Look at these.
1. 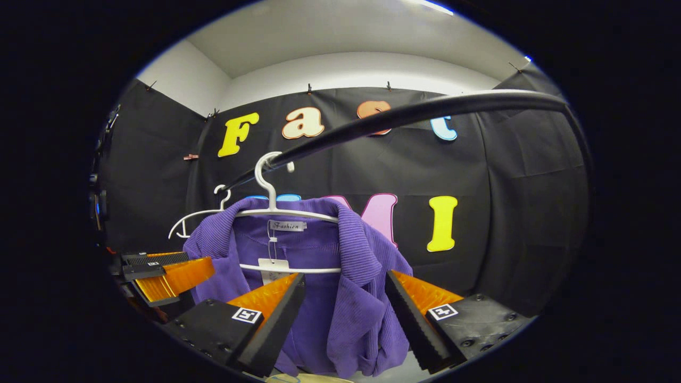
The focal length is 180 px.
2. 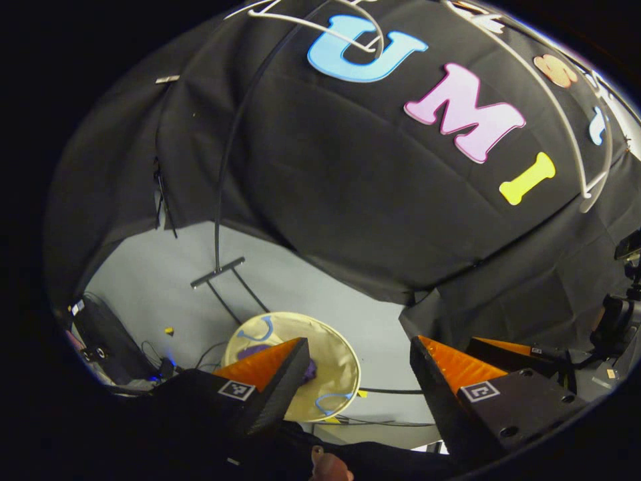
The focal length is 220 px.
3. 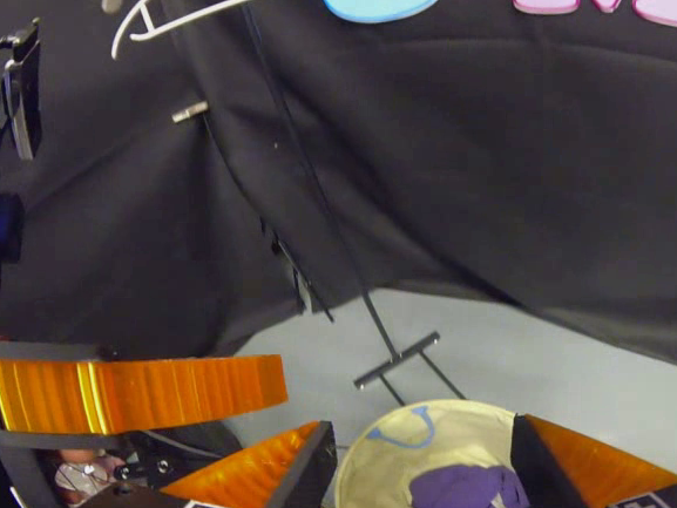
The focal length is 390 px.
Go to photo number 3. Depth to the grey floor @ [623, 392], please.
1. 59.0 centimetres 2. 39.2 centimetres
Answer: 1
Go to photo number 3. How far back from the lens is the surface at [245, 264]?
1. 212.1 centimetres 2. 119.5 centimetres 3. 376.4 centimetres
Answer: 2
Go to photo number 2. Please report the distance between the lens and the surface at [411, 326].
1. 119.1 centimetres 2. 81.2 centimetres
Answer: 2
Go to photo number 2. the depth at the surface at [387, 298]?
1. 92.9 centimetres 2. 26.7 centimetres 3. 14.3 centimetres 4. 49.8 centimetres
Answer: 1
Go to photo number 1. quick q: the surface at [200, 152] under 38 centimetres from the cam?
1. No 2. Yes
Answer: 1
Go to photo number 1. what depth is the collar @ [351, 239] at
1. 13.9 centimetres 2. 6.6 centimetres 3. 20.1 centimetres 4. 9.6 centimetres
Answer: 3
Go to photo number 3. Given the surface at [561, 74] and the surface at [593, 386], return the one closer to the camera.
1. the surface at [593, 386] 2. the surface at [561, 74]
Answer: 2
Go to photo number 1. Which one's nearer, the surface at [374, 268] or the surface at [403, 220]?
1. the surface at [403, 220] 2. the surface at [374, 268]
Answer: 2
